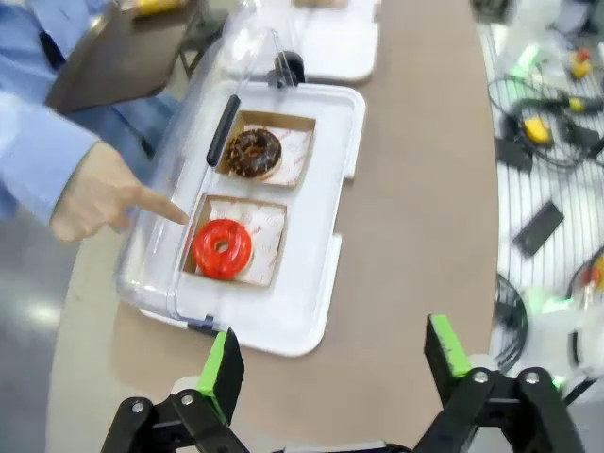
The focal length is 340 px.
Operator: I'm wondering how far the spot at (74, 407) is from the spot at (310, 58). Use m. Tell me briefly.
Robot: Around 1.820 m, point to point.
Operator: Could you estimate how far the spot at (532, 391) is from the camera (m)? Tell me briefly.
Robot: 0.078 m or so.
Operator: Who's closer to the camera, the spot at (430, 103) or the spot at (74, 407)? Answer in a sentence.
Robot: Pretty sure it's the spot at (430, 103).
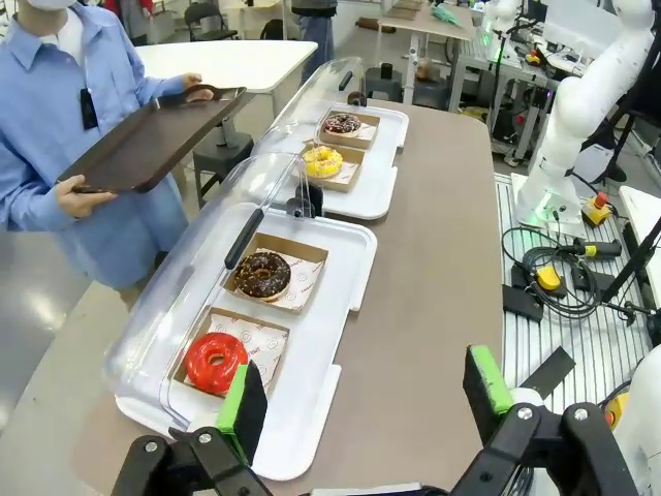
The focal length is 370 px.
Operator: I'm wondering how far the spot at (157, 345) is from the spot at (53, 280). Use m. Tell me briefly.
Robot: Around 1.825 m, point to point.
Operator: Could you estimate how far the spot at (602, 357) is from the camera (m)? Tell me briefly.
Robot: 0.679 m or so.
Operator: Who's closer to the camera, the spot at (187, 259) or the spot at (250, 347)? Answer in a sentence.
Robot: Pretty sure it's the spot at (187, 259).
